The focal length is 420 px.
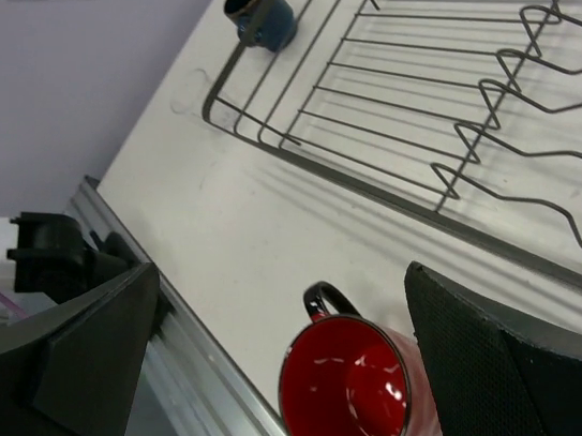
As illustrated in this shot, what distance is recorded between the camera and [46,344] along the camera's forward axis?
7.8cm

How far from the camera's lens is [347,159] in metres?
0.41

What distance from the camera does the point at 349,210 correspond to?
15.33 inches

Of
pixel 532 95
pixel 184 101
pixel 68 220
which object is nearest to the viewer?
pixel 532 95

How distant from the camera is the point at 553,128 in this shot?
0.999 ft

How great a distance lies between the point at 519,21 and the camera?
1.142ft

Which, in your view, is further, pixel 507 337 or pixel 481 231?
pixel 481 231

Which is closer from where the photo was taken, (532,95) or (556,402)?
(556,402)

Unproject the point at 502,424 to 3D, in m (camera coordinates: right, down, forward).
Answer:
(0.041, 0.040, 0.083)

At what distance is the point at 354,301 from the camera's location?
35.5 cm

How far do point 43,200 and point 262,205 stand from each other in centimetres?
47.7

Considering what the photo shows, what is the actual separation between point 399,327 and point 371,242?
75 mm

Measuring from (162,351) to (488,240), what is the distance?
1.164ft

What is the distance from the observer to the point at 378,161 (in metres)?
0.39

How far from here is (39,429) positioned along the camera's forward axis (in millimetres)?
76

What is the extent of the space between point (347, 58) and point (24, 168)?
0.56 meters

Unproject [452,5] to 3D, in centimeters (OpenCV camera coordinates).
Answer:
(15.4, -20.2, 39.6)

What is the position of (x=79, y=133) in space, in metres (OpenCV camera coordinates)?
(-0.362, -0.145, 0.709)

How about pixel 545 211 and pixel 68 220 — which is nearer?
pixel 545 211

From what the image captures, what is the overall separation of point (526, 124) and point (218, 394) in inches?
13.87

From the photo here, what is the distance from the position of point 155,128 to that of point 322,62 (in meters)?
0.32

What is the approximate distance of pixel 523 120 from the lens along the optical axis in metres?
0.32

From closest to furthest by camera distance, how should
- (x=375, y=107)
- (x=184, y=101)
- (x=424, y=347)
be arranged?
(x=424, y=347) → (x=375, y=107) → (x=184, y=101)
